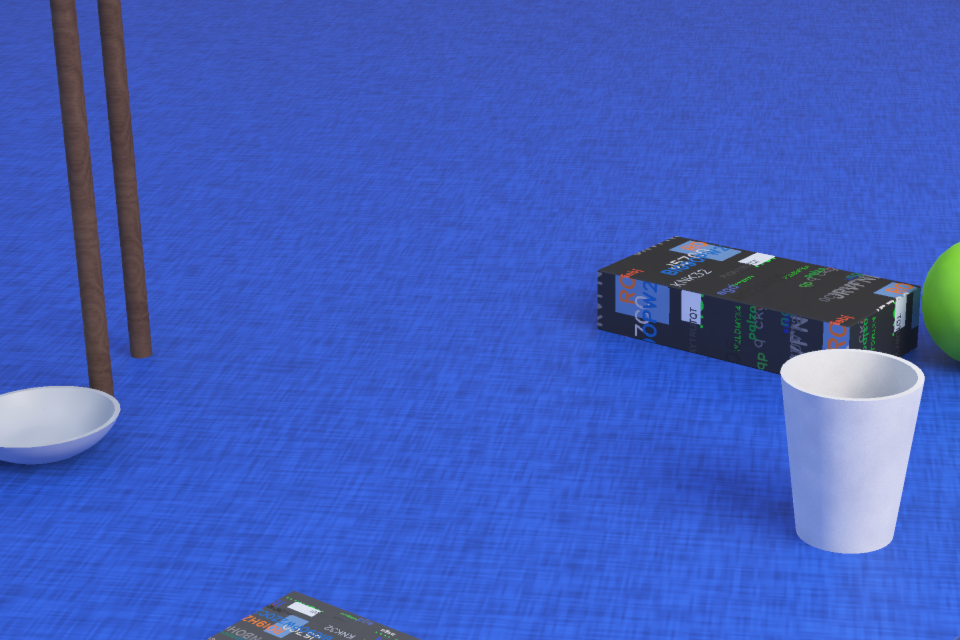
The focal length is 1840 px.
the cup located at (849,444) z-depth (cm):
85
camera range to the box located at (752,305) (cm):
109
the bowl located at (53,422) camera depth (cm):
104
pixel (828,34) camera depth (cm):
205
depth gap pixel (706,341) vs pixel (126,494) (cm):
16
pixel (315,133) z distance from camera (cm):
168
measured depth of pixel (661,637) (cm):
81
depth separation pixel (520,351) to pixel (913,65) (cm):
75
